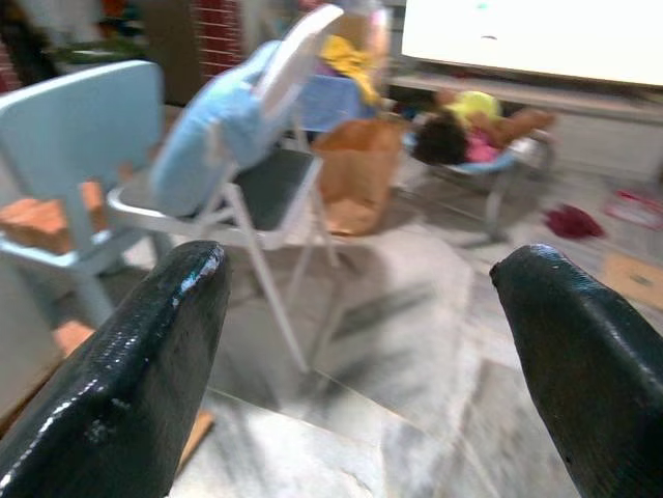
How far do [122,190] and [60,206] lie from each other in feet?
0.437

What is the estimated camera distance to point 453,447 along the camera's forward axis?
0.886 meters

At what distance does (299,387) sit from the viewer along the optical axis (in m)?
1.000

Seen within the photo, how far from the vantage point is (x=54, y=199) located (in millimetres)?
805

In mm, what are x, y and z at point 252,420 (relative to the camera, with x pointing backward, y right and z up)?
(-932, -174, -401)

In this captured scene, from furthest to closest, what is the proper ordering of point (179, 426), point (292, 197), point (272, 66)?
1. point (292, 197)
2. point (272, 66)
3. point (179, 426)

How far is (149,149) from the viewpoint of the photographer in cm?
100.3

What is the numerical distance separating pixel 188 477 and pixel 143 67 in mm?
876

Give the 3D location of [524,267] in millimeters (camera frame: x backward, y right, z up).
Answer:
(-89, 42, -5)

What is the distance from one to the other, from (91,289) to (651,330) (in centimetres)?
107.1

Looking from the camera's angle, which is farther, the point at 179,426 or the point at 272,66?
the point at 272,66

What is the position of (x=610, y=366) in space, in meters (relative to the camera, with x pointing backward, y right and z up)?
(-0.063, 0.043, -0.019)

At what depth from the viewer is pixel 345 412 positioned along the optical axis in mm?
950

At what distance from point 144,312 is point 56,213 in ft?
3.353

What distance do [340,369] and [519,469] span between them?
0.439 metres

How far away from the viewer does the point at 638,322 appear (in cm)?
6.6

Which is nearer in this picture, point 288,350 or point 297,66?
point 297,66

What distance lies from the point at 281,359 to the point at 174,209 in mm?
482

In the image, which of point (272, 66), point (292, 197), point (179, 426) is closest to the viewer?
point (179, 426)

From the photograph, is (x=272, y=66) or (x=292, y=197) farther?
(x=292, y=197)

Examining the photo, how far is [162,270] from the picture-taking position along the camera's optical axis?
78 millimetres

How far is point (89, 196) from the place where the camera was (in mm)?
928

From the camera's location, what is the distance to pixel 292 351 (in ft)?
3.242
